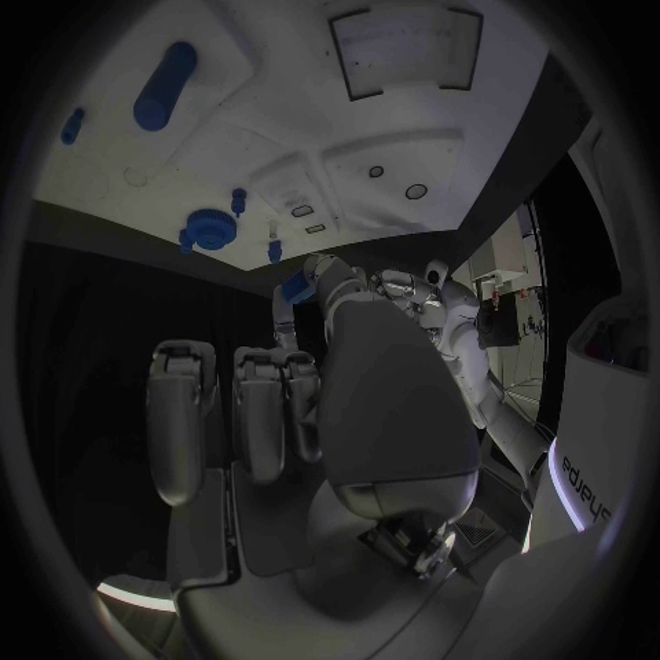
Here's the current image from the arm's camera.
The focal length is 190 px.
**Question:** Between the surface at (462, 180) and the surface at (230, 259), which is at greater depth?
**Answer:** the surface at (230, 259)

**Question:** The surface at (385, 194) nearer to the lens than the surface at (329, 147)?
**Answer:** nope

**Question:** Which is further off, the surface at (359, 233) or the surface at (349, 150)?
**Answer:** the surface at (359, 233)

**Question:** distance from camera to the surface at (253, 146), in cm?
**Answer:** 10.7 cm

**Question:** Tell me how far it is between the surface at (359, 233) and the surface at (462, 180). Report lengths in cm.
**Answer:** 14.7 cm

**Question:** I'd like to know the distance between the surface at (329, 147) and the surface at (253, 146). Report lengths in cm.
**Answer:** 5.8 cm

